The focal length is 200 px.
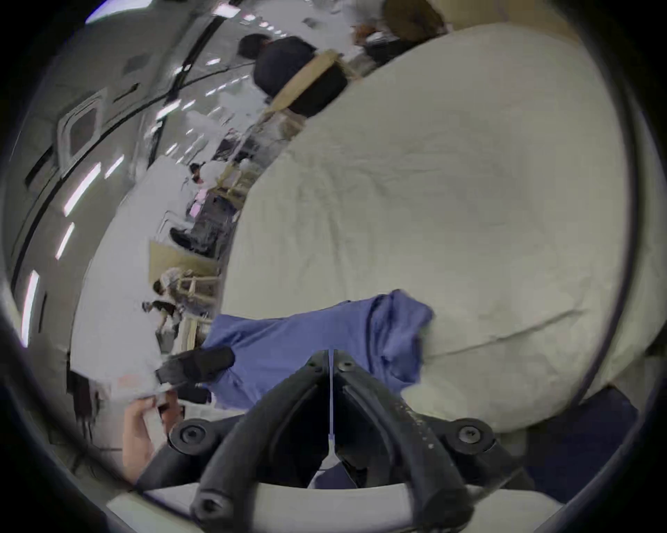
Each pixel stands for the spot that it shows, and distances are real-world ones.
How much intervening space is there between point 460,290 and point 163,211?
5.311 m

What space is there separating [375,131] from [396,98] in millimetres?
152

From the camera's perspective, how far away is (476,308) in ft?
0.592

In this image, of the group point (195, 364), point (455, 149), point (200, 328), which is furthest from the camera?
point (200, 328)

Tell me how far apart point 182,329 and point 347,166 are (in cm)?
315.5

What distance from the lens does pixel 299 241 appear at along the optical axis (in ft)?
1.560

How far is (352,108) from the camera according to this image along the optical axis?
564mm

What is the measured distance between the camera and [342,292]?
0.332 meters

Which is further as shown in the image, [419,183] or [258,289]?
[258,289]

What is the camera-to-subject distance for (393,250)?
28.6 centimetres

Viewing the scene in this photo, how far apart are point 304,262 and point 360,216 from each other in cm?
16.3

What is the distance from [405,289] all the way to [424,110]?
0.401 meters

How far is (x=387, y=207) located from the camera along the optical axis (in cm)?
31.6

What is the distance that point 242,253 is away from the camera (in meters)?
0.784

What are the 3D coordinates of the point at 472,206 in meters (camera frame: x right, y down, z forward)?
(0.185, -0.080, 0.212)

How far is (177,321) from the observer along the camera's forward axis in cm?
296.2

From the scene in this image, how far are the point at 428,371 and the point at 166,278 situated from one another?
11.374 feet

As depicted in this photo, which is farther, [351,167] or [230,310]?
[230,310]

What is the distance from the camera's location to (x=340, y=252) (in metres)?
0.364

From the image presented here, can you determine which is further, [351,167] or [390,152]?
[351,167]

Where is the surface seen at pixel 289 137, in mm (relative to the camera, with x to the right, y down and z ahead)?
(-444, -1308, 1691)

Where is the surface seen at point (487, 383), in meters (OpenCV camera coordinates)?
(0.164, 0.125, 0.144)

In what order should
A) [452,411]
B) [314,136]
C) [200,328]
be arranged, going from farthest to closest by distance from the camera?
1. [200,328]
2. [314,136]
3. [452,411]
